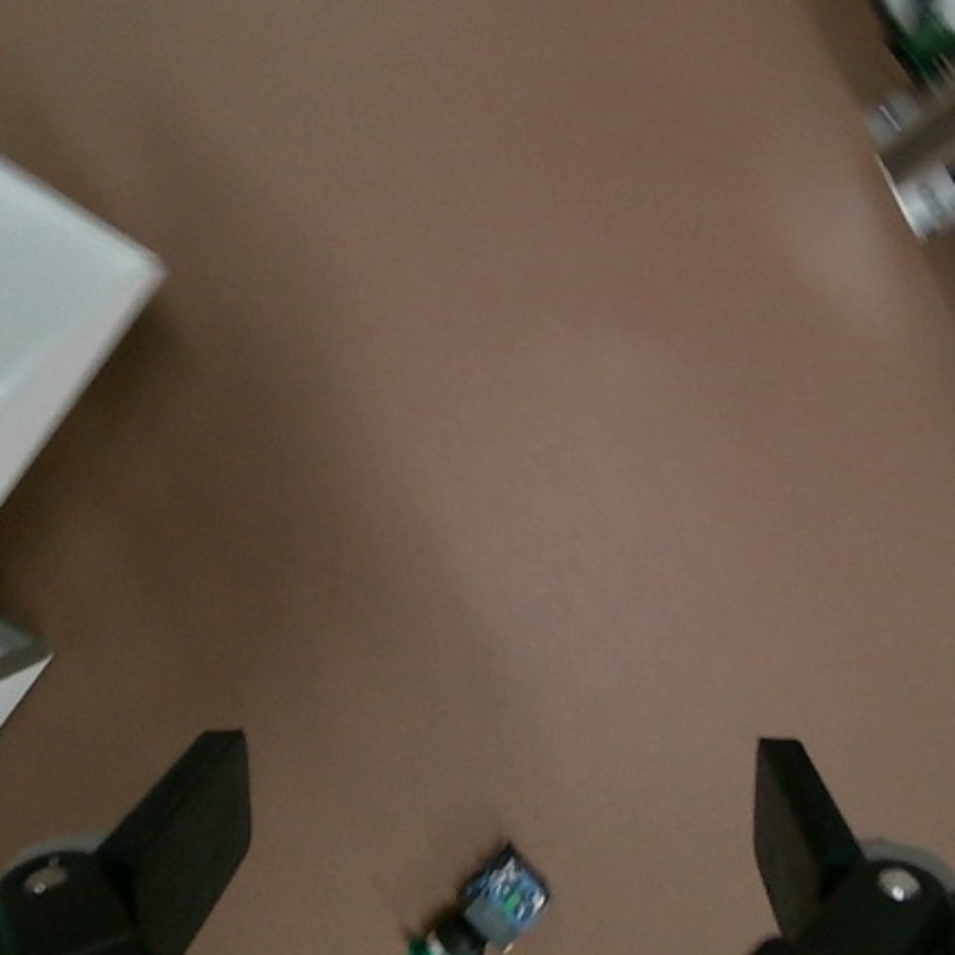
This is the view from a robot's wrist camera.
How far apart are the jaw tips and the green-capped button at (484, 915)?
(A) 18.4 cm (B) 36.2 cm (C) 9.4 cm (D) 71.2 cm

(B)

